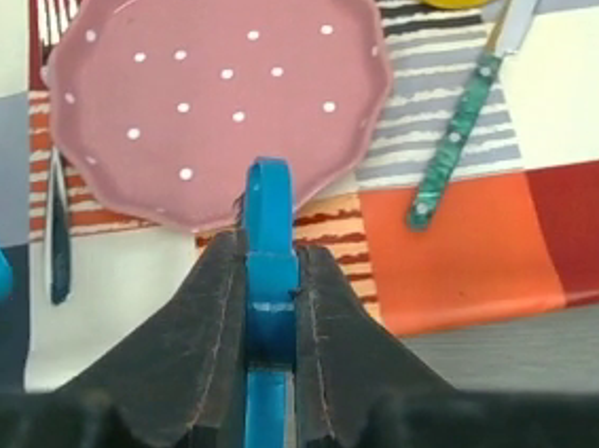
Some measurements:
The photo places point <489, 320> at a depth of 421 mm.
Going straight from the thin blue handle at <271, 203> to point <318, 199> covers 309 mm.
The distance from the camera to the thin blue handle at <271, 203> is 140 mm.
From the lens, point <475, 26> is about 482 mm away.
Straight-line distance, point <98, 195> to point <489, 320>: 212 mm.
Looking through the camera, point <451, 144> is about 450 mm away.
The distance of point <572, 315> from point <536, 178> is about 75 mm.
